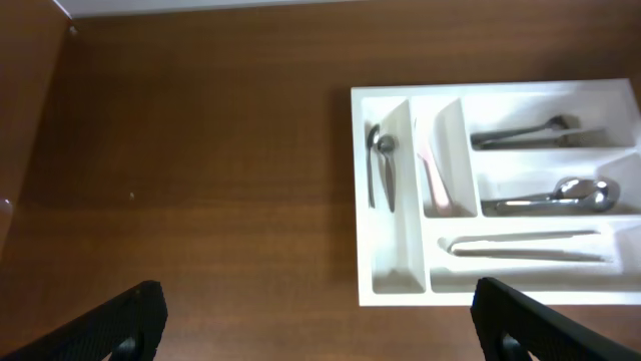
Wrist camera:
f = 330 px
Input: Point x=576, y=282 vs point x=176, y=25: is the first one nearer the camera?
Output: Yes
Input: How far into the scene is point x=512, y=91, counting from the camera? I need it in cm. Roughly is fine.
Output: Roughly 51 cm
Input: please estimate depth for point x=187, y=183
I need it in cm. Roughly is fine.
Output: Roughly 55 cm
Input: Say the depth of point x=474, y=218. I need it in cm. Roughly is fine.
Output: Roughly 46 cm
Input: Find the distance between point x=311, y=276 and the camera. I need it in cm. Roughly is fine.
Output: Roughly 49 cm
